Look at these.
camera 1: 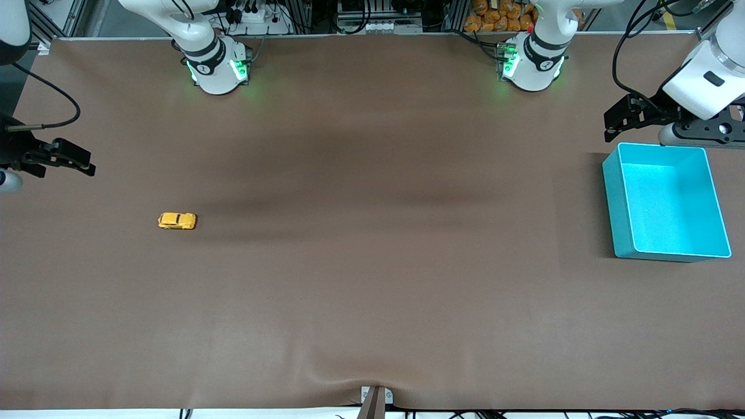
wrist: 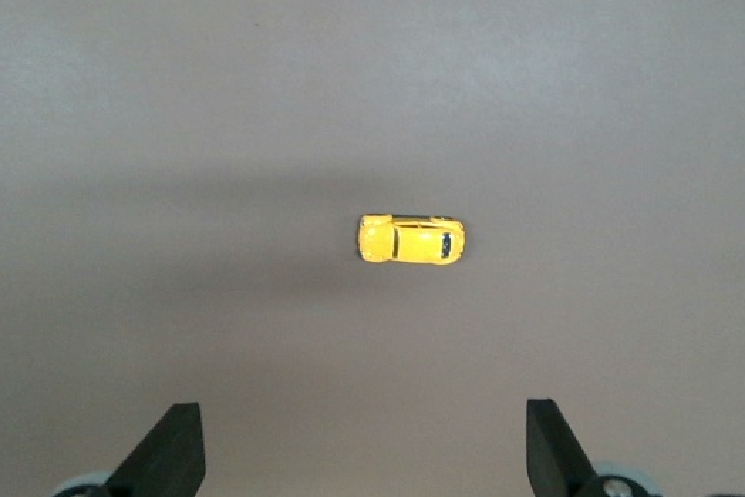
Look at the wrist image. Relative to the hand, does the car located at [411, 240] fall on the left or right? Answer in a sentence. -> Measured against the claw, the car located at [411, 240] lies right.
